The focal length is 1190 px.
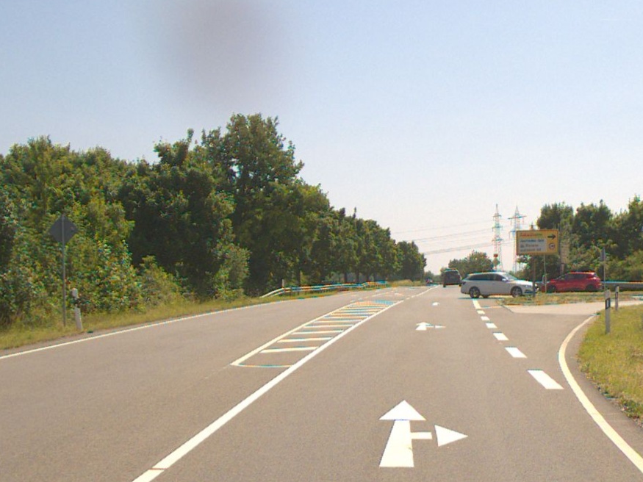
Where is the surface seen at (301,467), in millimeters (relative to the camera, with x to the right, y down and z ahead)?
(-156, 1693, 9323)

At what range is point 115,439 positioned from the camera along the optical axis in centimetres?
1084

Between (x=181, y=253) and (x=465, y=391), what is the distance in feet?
164

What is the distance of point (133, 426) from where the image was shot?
38.7 ft

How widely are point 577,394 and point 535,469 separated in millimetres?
5928

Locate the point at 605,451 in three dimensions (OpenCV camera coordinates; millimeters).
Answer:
(2473, 1752, 10155)

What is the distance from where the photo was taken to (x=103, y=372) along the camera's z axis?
17.9m

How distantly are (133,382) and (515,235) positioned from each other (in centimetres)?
4789

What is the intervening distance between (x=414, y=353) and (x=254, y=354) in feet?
9.85

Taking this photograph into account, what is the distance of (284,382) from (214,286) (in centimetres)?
5248

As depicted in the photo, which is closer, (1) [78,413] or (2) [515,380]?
(1) [78,413]

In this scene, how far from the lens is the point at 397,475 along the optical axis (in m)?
8.90

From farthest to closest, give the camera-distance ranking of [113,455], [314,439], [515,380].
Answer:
[515,380] → [314,439] → [113,455]

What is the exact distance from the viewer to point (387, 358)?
68.7ft

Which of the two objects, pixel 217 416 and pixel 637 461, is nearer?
pixel 637 461

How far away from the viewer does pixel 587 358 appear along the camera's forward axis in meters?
21.0

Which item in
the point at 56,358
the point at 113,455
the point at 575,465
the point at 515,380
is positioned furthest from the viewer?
the point at 56,358

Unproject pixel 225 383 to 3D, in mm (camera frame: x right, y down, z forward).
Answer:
(-1282, 1836, 16199)

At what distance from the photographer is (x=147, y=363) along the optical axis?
1961cm

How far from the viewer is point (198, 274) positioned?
66.3 metres

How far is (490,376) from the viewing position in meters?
17.6

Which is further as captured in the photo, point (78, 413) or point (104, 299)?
point (104, 299)

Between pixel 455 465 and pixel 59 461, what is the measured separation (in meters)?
3.14
